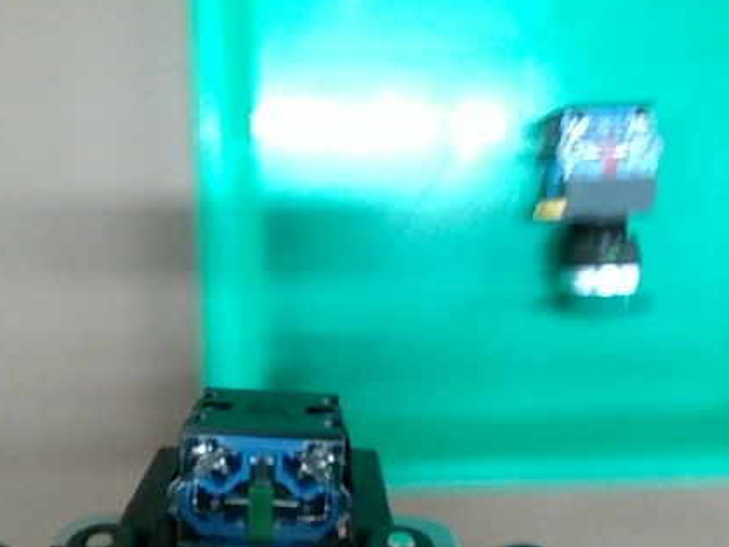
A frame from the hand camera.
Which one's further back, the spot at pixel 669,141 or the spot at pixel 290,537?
the spot at pixel 669,141
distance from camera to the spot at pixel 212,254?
approximately 25.1 cm
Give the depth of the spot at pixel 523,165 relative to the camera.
approximately 27.5 cm
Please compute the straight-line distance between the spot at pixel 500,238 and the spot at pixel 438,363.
approximately 5.8 cm
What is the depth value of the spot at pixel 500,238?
approximately 27.8 cm
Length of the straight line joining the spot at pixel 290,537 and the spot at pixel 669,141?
approximately 22.5 cm
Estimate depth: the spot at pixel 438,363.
approximately 28.3 cm
